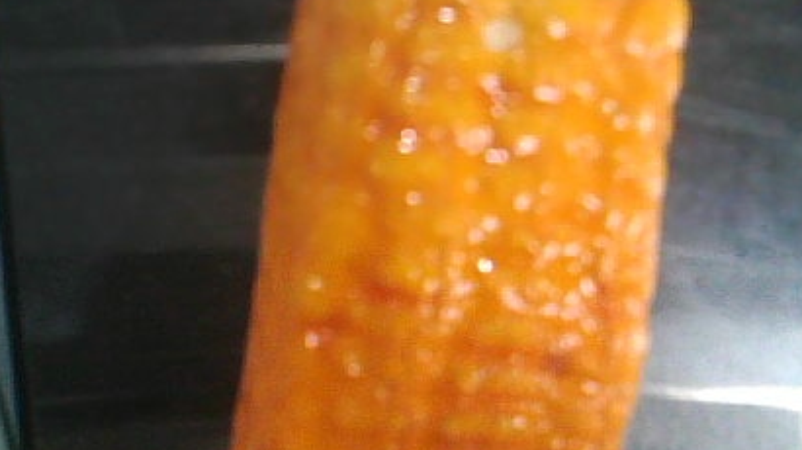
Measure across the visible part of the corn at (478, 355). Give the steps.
Actual size: about 3.6 cm
Edges: (252, 323), (638, 378)
Size in pixels = sqrt((638 - 252)^2 + (378 - 323)^2) = 390 px
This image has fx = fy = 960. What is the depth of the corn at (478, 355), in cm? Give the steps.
Distance from the camera = focal length * actual size / size in pixels = 960 * 3.6 / 390 = 8.9 cm
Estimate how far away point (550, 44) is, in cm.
8.3
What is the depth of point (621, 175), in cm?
8.6
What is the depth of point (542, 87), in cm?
8.3
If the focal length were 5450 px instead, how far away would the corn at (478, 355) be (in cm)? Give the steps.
Distance from the camera = focal length * actual size / size in pixels = 5450 * 3.6 / 390 = 50.3 cm
